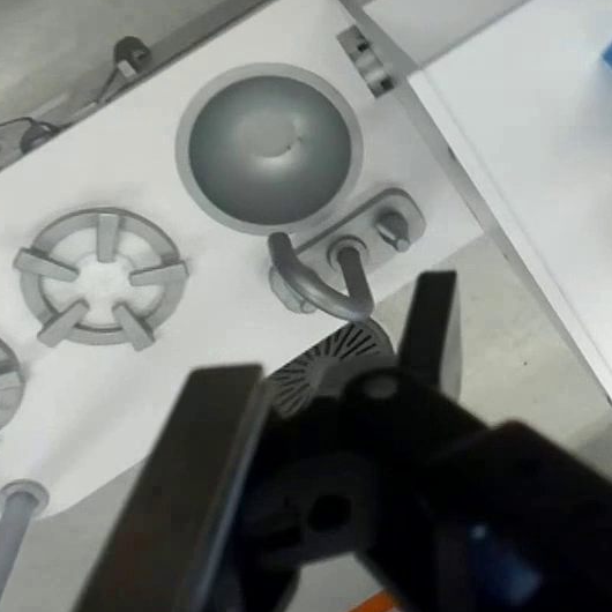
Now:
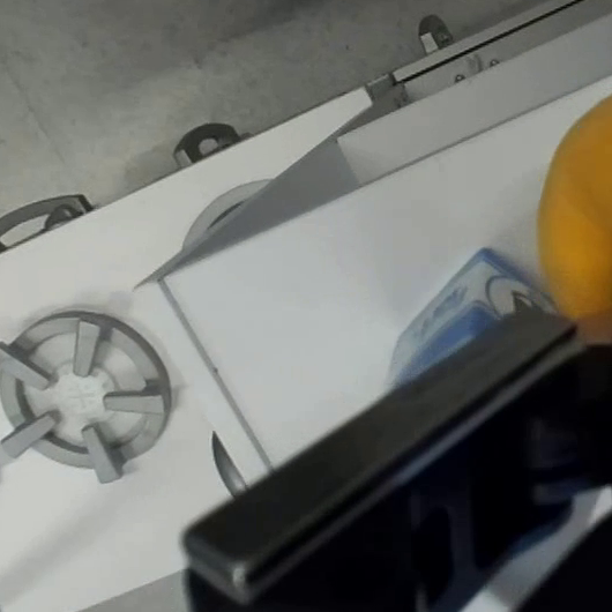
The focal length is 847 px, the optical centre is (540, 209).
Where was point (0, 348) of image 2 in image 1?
[24, 252]
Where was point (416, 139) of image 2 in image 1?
[418, 2]
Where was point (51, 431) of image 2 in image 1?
[80, 318]
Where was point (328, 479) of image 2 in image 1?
on the gripper
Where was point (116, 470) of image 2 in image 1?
[149, 337]
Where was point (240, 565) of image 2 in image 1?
on the gripper
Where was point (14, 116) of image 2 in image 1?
out of view
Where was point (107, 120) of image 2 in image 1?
out of view
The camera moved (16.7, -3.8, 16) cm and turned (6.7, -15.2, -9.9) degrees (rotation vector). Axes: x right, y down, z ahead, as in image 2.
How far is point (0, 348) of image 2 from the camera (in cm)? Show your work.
In image 1: (24, 252)
Lens distortion: small
Corrected for the turn = (24, 252) rotated by (-6.7, 15.2, 9.9) degrees = (284, 280)
Disparity in x = 284 - 0 = 284 px
Pixels from centre = 284 - 540 = -256 px
Depth = (focal length × move right - pixels from centre × move ahead) / disparity = (847 × 16.7 - (-256) × 16) / 284 = (14144.9 - (-4096)) / 284 = 18240.9 / 284 = 64.2 cm
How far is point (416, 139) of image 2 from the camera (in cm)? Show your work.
In image 1: (418, 2)
Lens distortion: small
Corrected for the turn = (418, 2) rotated by (-6.7, 15.2, 9.9) degrees = (672, 106)
Disparity in x = 672 - 416 = 256 px
Pixels from centre = 672 - 540 = 132 px
Depth = (focal length × move right - pixels from centre × move ahead) / disparity = (847 × 16.7 - 132 × 16) / 256 = (14144.9 - 2112) / 256 = 12032.9 / 256 = 47.0 cm
